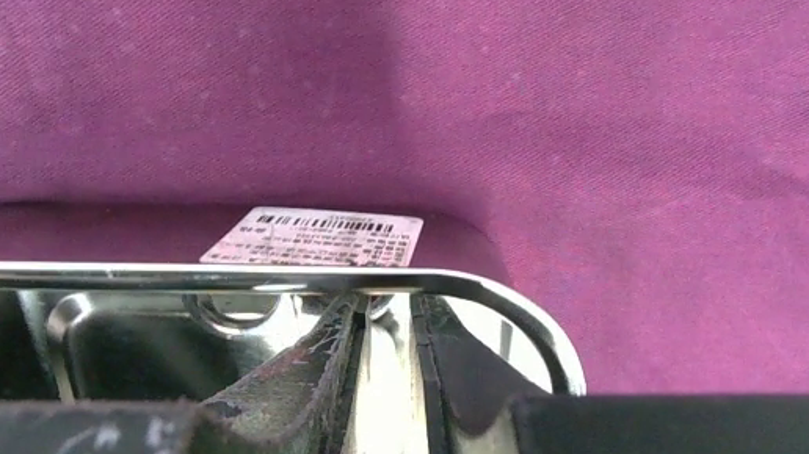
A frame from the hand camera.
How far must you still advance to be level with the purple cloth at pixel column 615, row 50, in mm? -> 30 millimetres.
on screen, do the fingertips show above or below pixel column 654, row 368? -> Above.
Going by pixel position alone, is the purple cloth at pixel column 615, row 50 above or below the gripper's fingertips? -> Above.
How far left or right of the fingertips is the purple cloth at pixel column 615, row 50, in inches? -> Right by 1.9 inches.
